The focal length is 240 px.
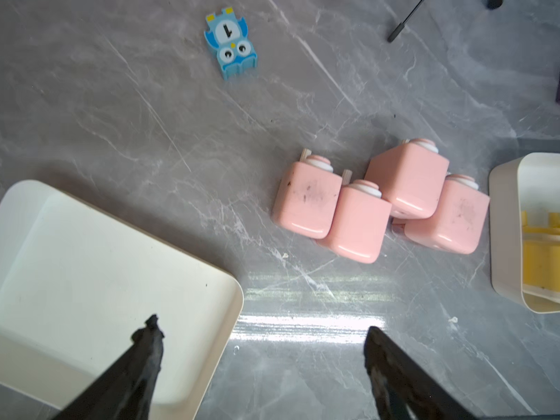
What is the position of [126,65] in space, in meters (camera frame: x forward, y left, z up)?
(0.281, 0.193, 0.169)

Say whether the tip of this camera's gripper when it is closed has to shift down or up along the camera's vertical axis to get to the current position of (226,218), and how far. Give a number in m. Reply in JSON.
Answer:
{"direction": "up", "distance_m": 0.039}

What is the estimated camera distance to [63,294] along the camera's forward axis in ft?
0.863

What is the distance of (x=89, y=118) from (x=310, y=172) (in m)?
0.276

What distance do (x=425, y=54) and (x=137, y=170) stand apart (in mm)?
417

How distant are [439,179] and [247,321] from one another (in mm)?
264

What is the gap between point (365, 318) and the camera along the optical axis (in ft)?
1.046

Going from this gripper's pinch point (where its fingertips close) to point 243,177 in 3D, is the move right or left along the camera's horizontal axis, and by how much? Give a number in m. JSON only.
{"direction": "left", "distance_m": 0.042}

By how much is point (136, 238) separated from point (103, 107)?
15.7cm

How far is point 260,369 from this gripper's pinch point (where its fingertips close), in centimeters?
24.5

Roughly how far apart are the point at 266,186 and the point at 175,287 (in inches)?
6.38

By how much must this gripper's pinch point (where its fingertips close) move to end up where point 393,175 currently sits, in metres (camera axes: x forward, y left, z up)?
(0.155, -0.123, 0.083)

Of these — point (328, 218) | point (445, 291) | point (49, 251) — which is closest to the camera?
point (328, 218)

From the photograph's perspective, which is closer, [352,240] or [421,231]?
[352,240]

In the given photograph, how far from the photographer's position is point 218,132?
0.971 feet

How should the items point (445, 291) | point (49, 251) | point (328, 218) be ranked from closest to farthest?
point (328, 218) < point (49, 251) < point (445, 291)

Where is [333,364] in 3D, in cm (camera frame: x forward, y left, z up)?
(31.1, -6.8, -18.7)

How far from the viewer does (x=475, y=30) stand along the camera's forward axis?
35.3 centimetres

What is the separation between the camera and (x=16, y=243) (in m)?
0.251

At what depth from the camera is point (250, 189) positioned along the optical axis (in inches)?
11.82

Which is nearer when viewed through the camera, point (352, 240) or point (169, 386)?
point (352, 240)

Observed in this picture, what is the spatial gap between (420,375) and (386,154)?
248 mm

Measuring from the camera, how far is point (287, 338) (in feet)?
0.994

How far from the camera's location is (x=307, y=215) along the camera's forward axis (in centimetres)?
22.8

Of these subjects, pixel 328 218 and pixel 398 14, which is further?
pixel 398 14

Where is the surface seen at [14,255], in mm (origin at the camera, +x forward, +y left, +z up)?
(253, 306, -49)

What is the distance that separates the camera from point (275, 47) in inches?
12.19
